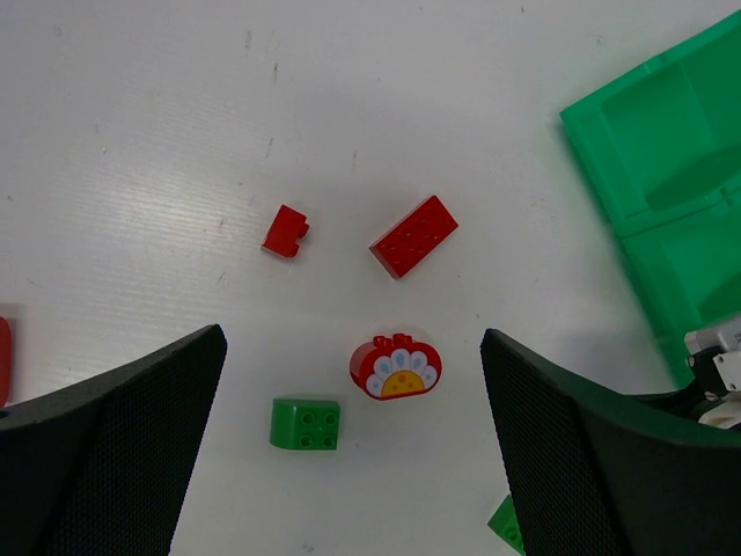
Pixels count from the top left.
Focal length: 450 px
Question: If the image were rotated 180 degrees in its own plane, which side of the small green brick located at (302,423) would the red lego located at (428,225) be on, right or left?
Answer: Left.

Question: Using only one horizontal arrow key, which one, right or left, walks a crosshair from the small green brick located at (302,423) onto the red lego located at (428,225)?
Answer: Right.

